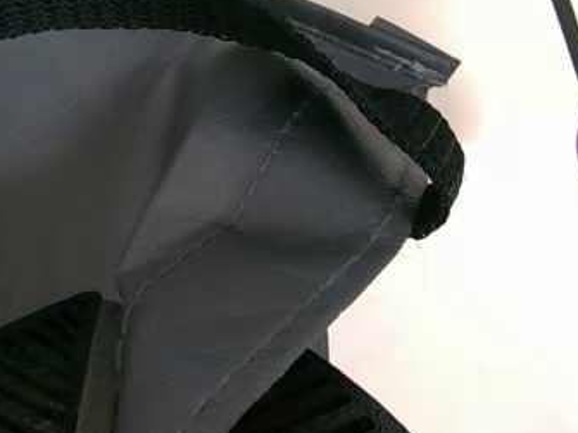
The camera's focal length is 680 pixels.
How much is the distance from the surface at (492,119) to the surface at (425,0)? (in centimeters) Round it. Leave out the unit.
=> 9
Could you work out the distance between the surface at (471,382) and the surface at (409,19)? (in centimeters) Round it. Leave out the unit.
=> 24
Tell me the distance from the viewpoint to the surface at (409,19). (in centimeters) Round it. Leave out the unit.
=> 47
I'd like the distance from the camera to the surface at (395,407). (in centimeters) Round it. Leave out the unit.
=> 40
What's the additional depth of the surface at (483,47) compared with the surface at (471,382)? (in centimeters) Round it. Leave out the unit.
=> 7
